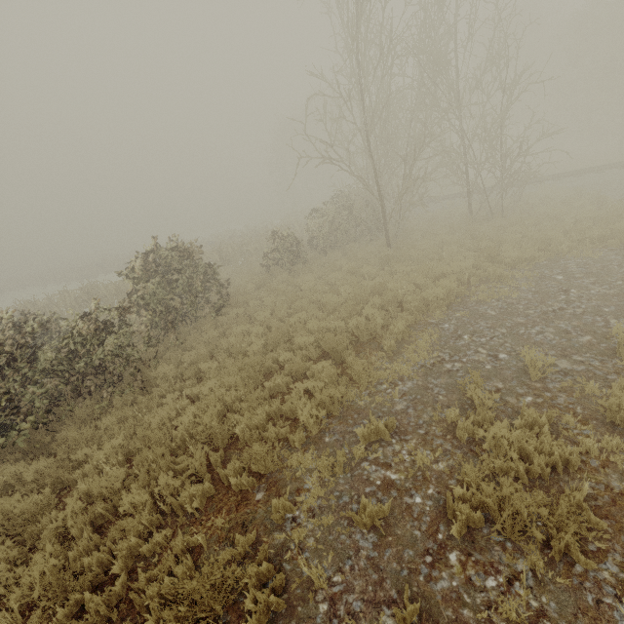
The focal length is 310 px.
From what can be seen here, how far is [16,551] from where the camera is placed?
177 inches

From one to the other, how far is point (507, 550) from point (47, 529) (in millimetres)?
6325

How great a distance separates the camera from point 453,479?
14.3 feet

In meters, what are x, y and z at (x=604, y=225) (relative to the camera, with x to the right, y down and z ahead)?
(10.23, -3.01, 10.90)

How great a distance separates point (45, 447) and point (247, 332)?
219 inches

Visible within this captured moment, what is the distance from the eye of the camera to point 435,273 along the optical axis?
36.3 feet

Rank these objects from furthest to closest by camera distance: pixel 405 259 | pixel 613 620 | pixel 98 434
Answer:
1. pixel 405 259
2. pixel 98 434
3. pixel 613 620

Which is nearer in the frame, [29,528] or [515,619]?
[515,619]

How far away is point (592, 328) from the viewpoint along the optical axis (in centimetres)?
668

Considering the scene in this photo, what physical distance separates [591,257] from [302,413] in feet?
34.7

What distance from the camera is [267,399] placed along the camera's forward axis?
685cm

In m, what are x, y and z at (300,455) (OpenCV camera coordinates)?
(-0.19, 2.40, 5.21)

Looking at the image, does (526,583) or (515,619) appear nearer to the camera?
(515,619)

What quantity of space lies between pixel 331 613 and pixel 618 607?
8.87 ft

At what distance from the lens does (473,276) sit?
1067 centimetres

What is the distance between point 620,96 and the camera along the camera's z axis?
79.4 ft

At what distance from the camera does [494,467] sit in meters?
4.38

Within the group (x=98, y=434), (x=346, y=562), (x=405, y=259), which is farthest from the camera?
(x=405, y=259)

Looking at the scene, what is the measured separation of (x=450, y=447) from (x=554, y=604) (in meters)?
1.98

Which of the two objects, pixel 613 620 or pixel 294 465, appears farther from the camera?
pixel 294 465

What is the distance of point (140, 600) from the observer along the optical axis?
3607 millimetres
